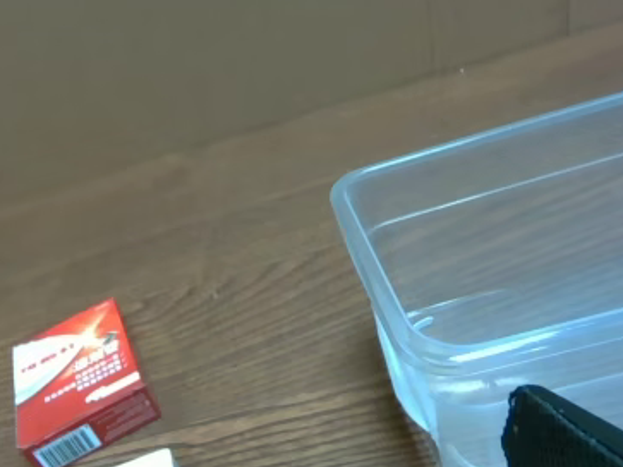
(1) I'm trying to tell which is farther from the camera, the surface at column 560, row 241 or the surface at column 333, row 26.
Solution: the surface at column 333, row 26
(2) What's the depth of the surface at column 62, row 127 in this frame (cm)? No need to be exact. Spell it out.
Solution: fifty-six centimetres
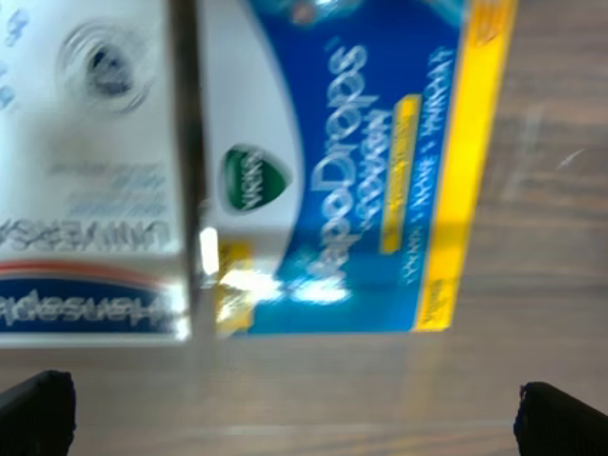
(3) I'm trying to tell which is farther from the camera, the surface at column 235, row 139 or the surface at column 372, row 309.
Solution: the surface at column 372, row 309
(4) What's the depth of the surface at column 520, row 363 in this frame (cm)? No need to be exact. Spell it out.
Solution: twenty-two centimetres
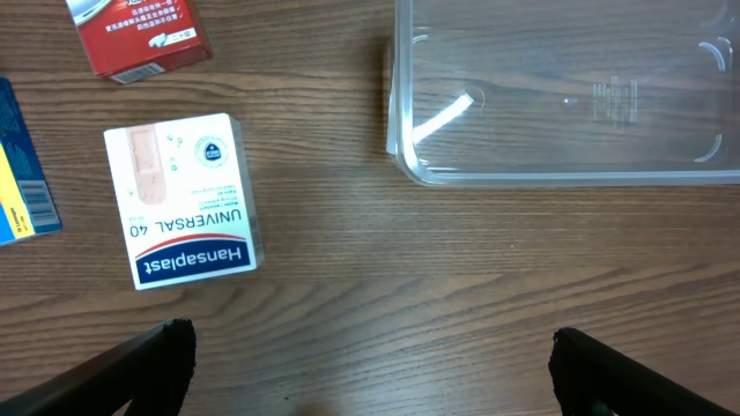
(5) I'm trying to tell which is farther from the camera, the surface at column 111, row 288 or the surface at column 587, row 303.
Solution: the surface at column 587, row 303
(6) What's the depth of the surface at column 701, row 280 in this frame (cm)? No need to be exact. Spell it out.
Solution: thirty-three centimetres
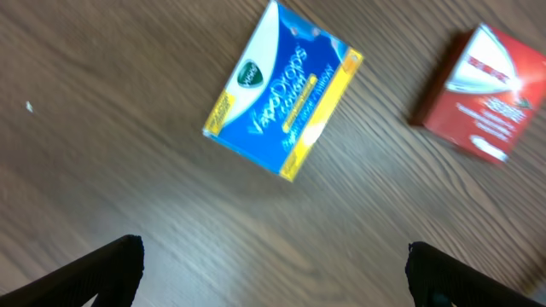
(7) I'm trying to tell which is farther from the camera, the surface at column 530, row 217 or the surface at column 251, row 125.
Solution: the surface at column 530, row 217
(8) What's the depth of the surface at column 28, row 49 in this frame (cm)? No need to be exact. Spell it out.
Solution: twenty-three centimetres
